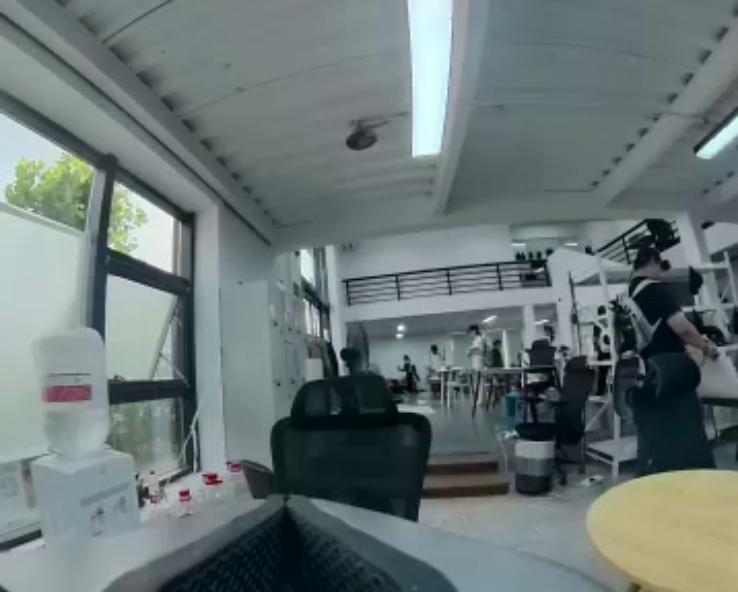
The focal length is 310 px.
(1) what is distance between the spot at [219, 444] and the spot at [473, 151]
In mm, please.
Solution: About 3244 millimetres.
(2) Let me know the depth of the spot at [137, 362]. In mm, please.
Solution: About 1661 millimetres.
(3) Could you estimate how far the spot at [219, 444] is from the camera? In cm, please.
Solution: About 199 centimetres.
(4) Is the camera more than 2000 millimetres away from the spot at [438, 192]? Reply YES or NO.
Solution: YES.
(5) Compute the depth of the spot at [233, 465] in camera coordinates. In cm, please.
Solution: About 181 centimetres.
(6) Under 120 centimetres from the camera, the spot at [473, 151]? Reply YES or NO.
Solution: NO.
